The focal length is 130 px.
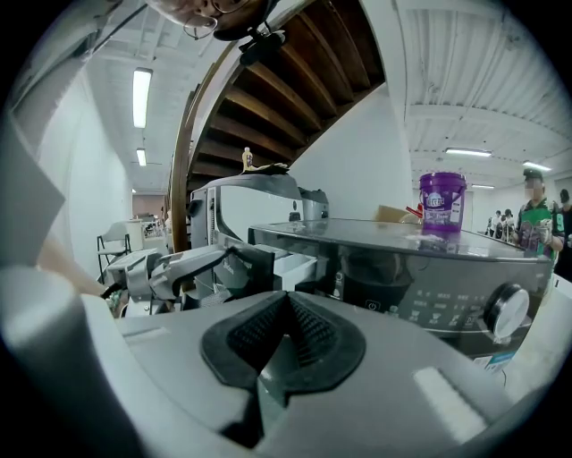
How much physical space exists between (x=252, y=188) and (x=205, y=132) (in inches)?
36.26

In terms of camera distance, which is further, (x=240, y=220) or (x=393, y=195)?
(x=393, y=195)

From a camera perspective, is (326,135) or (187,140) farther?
(326,135)

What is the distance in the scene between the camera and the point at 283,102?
101.1cm

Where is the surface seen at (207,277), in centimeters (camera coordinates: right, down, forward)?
(-45.6, 29.8, 67.3)

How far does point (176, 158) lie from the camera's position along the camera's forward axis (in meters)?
1.081

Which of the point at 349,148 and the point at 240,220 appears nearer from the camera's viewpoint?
the point at 240,220

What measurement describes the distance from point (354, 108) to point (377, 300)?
199.1 cm

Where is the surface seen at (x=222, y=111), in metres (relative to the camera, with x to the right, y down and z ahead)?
(-0.565, -0.985, 0.897)

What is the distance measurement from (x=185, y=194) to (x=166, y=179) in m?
4.694

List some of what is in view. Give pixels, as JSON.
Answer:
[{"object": "purple tub", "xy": [442, 201]}, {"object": "round silver dial", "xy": [507, 309]}]

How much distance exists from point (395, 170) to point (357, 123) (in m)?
0.696

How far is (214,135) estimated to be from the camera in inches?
42.09

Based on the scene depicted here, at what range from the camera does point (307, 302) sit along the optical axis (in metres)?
0.088

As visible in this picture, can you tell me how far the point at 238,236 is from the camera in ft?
1.895

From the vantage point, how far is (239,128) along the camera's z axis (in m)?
1.105

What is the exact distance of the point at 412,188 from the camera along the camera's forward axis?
124.4cm

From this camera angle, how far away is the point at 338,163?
4.809 feet
